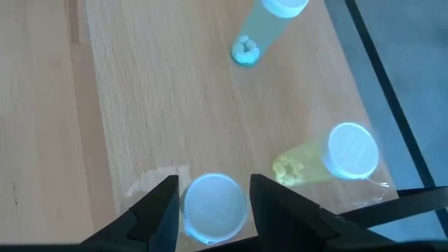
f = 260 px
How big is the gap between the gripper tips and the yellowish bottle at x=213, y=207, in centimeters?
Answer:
1.0
